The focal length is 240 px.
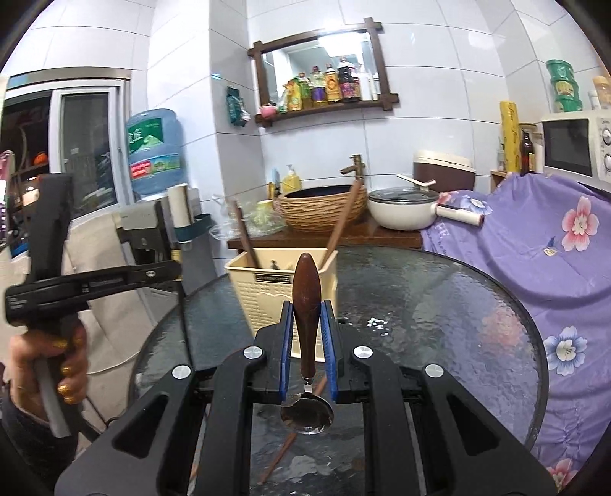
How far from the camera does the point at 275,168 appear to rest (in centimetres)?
130.2

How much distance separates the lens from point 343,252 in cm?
72.7

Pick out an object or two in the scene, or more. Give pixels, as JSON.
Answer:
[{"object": "mirror", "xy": [322, 66]}, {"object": "textured glass table", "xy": [377, 324]}]

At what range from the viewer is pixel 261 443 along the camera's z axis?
198 millimetres

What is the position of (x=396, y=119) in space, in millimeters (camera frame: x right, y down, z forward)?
(468, -645, 1010)

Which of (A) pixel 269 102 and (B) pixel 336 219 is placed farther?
(A) pixel 269 102

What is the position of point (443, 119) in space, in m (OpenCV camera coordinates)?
(0.711, -0.652, 0.922)

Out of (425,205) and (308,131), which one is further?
(308,131)

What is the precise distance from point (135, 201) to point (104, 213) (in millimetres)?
209

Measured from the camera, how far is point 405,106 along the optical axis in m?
0.966

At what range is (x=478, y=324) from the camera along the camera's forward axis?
0.315m

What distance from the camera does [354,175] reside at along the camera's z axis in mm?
1181

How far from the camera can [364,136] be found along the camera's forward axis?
3.594 feet

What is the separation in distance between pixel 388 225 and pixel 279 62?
112.6 cm

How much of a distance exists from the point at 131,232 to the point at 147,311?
0.450 metres

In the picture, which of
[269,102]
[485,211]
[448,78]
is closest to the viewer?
[485,211]

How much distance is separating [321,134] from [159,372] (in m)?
1.228

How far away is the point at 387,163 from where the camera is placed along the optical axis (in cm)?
111.1
